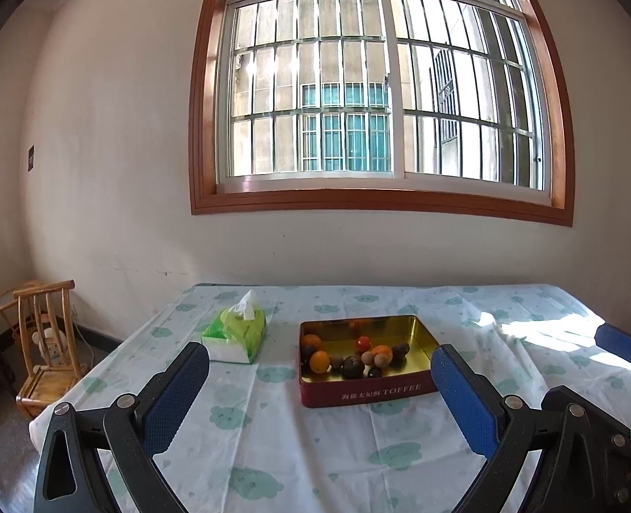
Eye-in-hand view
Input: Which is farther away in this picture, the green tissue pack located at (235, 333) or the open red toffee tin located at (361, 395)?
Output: The green tissue pack
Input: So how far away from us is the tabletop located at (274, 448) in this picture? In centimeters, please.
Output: 26.7 centimeters
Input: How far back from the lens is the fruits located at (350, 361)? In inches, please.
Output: 16.2 inches
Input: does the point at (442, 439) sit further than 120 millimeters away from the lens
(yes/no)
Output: Yes
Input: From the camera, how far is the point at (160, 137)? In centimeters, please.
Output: 88.0 centimeters
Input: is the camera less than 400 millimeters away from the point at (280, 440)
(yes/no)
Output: Yes
